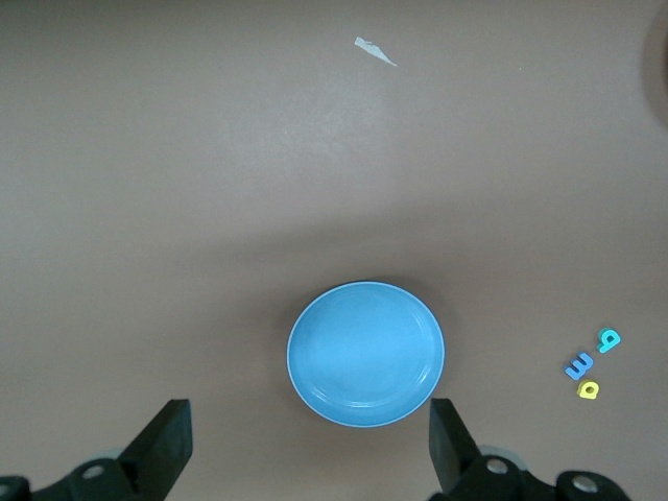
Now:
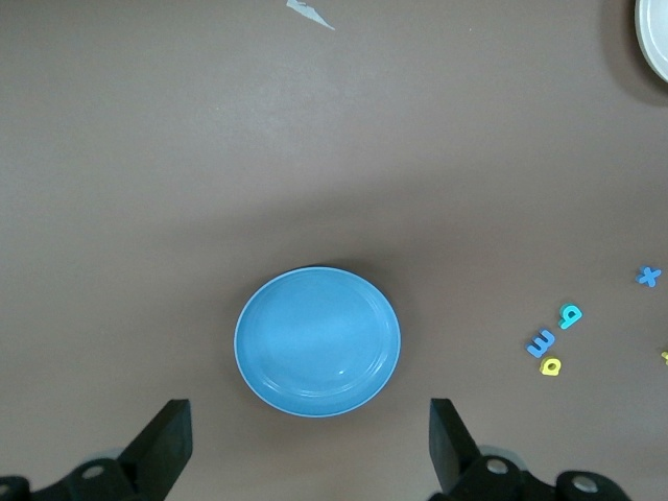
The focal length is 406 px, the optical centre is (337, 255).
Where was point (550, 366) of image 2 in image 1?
[588, 390]
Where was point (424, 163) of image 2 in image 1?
[472, 189]
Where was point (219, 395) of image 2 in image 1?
[267, 400]
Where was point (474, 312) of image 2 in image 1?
[514, 332]
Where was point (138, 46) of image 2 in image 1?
[220, 76]
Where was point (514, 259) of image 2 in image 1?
[554, 282]
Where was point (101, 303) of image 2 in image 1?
[166, 307]
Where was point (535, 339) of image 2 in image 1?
[574, 362]
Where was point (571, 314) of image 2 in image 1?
[610, 339]
